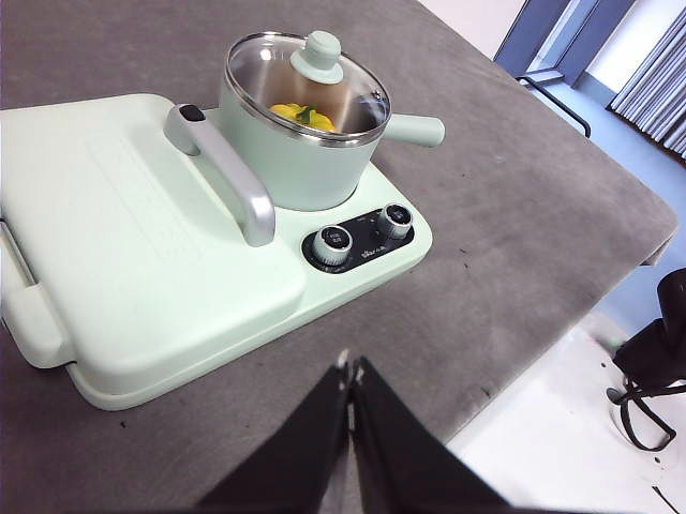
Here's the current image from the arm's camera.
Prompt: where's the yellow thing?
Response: in the pot, under the glass lid

Prompt: Less than 30 centimetres between the lens and the spot at pixel (473,328)?
Response: no

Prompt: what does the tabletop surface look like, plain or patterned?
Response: It has a mottled, stone-like grey-brown look.

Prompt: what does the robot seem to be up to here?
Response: probably working with a tabletop cooker

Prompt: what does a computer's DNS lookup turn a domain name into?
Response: an IP address

Prompt: Guess how far the spot at pixel (358,48) is from the lens. Report lengths in centimetres. A rough figure will do. Don't use digits.
Response: eighty-five centimetres

Prompt: what is distance of the flat cover seen at (118,224) to the camera
Report lengths in centimetres. A rough figure will do. Don't use digits.
Response: thirty-five centimetres

